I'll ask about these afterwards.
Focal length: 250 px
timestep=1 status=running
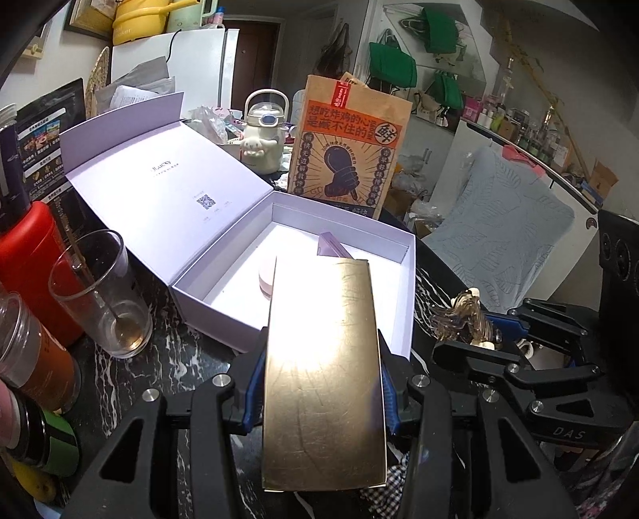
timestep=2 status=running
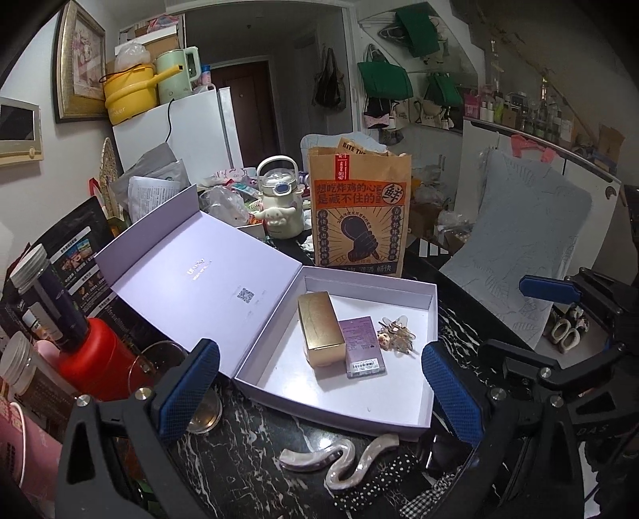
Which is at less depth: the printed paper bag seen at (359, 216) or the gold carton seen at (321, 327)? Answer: That's the gold carton.
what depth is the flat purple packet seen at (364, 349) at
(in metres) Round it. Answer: 0.31 meters.
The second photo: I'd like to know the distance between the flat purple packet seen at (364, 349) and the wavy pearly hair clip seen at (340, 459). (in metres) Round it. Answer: Straight line: 0.15 meters.
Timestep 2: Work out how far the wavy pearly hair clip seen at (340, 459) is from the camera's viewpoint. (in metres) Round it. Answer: 0.19 meters, roughly.
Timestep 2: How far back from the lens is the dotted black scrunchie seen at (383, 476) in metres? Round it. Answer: Estimated at 0.19 meters.
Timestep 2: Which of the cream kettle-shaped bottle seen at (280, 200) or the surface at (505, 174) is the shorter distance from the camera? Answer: The cream kettle-shaped bottle seen at (280, 200), I think.
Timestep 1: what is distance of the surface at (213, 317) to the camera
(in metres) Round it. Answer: About 0.20 meters from the camera.
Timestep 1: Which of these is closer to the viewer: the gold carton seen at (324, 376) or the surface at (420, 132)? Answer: The gold carton seen at (324, 376) sits closer.
